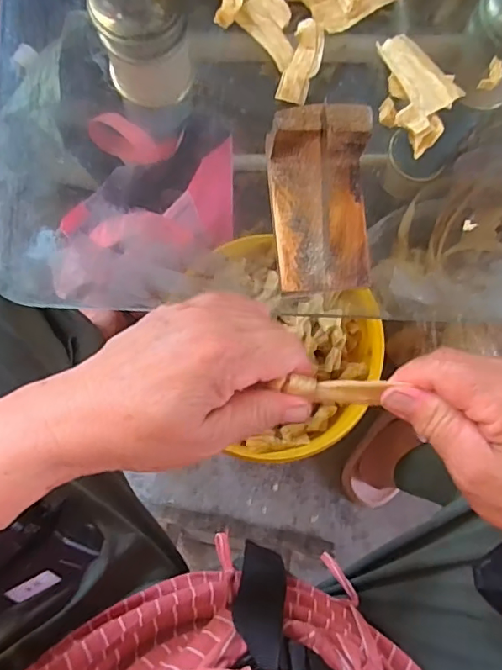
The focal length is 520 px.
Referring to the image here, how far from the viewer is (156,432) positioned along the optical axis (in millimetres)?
224

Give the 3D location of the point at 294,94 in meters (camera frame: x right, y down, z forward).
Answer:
(0.032, -0.171, 0.381)

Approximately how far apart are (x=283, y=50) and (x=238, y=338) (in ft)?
0.835

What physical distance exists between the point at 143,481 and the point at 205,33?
1.906ft

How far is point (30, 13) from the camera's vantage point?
39.2 centimetres

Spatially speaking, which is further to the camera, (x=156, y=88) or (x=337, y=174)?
(x=156, y=88)

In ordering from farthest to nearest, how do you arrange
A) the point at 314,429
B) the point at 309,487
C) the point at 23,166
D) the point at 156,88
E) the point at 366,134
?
the point at 309,487 > the point at 314,429 > the point at 156,88 > the point at 23,166 > the point at 366,134

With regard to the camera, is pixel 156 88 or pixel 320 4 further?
pixel 156 88

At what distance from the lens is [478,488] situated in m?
0.220

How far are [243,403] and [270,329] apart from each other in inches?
1.49

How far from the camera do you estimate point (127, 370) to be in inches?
9.11

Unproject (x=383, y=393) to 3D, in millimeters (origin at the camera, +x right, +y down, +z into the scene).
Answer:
(65, 29, 251)

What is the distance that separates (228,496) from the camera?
786mm

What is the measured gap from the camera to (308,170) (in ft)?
1.177

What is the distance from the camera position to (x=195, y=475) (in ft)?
2.587

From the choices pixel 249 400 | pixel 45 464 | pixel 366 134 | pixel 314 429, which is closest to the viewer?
pixel 45 464

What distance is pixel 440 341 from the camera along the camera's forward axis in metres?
0.688

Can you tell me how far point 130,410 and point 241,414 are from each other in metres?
0.052

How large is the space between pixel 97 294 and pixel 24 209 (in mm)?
73

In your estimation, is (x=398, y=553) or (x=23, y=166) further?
(x=398, y=553)

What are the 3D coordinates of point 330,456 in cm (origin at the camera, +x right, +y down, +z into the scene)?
(12.4, 19.0, 79.6)

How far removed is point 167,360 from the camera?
0.230 m
